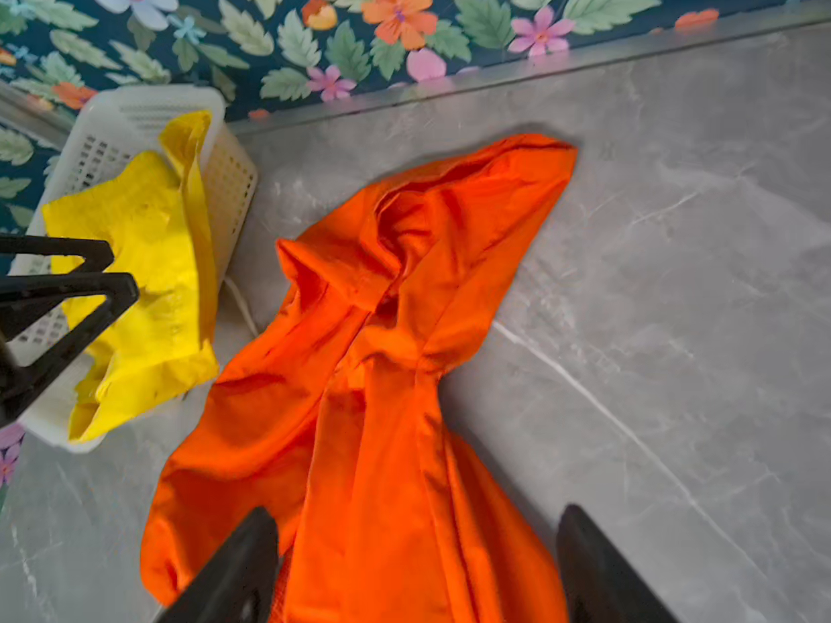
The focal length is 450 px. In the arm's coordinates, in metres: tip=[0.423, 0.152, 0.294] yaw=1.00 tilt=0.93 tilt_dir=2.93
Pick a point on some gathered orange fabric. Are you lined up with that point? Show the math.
Gathered orange fabric: at (423, 595)
Where the gripper would land if lowered straight down: (571, 480)
Offset right in the image ≈ -0.098 m
Offset up in the image ≈ -0.065 m
Image right, in the arm's axes = (cos(yaw), sin(yaw)) = (cos(1.00), sin(1.00)) = (0.540, 0.841)
Image up, in the arm's axes = (-sin(yaw), cos(yaw)) = (-0.841, 0.540)
Move = offset right × image right + offset up × image up = -0.098 × (0.540, 0.841) + (-0.065) × (-0.841, 0.540) = (0.002, -0.118) m
Target = tip + move = (0.423, 0.152) + (0.002, -0.118) = (0.425, 0.034) m
Length of the move = √(0.002² + (-0.118)²) = 0.118 m
Lined up (within 0.02 m)? 0.118 ≥ 0.02, so no
